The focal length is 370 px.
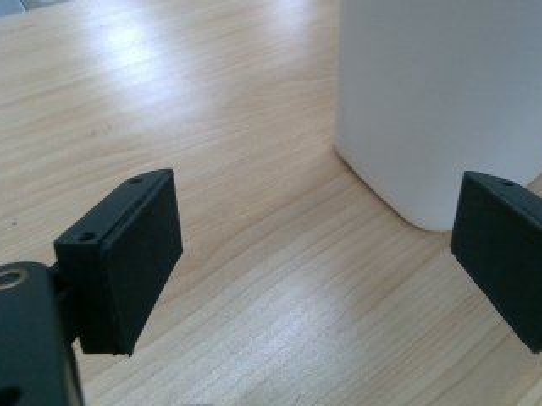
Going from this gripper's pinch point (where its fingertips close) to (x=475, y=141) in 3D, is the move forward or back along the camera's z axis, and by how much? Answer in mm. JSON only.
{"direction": "forward", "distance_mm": 35}

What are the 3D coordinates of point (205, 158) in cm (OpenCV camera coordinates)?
(-4.2, -2.9, 24.3)

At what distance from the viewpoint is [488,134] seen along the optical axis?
0.139 m

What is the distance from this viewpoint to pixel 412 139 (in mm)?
163

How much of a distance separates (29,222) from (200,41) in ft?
0.709

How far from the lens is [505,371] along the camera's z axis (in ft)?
0.495

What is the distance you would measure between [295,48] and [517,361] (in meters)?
0.286

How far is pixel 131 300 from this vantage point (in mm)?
81

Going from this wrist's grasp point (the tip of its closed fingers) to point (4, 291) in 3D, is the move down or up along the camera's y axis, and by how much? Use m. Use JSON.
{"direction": "down", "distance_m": 0.020}

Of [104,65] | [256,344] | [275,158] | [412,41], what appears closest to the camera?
[412,41]

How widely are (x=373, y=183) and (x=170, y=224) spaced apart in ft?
0.452

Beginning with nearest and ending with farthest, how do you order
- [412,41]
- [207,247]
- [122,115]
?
[412,41] < [207,247] < [122,115]

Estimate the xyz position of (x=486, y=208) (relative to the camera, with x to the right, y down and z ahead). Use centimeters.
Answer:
(5.4, 0.2, 8.9)

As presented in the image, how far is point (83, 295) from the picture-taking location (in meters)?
0.074

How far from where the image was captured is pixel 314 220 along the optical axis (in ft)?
0.679

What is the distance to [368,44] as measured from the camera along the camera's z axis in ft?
0.526

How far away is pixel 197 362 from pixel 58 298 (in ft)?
0.346

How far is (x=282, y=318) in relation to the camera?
0.172 m

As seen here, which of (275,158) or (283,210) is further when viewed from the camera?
(275,158)

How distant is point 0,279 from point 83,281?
14 mm

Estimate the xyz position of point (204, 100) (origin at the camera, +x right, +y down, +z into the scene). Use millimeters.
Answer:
(-50, -78, 284)

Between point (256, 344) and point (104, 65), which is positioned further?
point (104, 65)

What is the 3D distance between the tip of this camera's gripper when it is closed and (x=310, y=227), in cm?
9.9

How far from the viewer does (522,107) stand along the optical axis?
128 mm

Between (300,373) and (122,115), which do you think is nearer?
(300,373)

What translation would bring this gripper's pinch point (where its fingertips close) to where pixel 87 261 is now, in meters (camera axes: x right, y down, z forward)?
(-0.047, 0.016, -0.035)

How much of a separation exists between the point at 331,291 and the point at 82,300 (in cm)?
12.7
